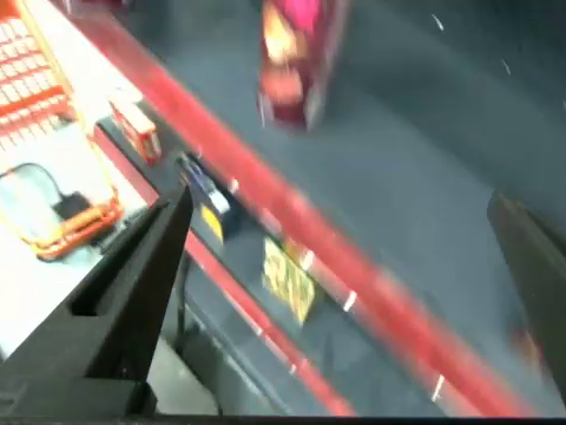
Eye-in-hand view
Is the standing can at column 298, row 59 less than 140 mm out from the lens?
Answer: Nope.
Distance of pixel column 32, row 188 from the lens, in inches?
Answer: The depth is 54.4 in.
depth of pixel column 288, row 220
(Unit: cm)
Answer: Approximately 32.7 cm.
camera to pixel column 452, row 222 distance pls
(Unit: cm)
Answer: 31.9 cm.
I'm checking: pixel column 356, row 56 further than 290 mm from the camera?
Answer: Yep.
